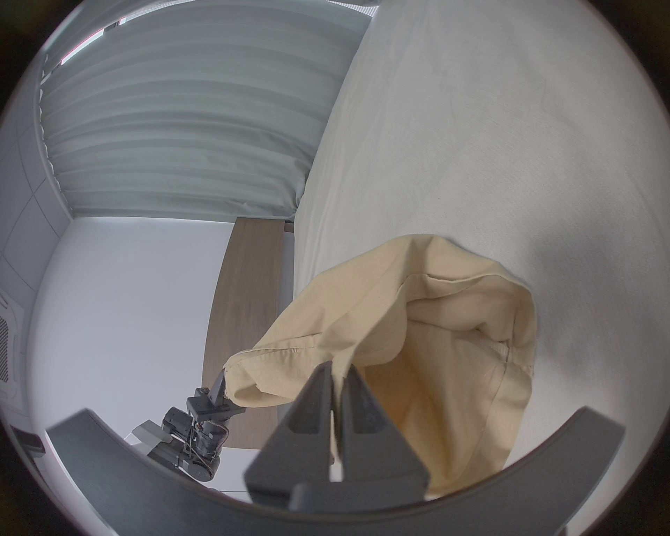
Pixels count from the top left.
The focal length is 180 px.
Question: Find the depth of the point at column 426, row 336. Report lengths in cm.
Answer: 14.2

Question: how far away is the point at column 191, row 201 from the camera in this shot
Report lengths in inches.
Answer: 42.9

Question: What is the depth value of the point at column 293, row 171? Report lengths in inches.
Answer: 42.3

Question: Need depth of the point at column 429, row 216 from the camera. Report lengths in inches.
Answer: 7.2

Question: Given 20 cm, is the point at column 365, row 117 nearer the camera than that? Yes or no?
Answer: no

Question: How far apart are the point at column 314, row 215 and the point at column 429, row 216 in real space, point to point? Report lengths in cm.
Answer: 62.1

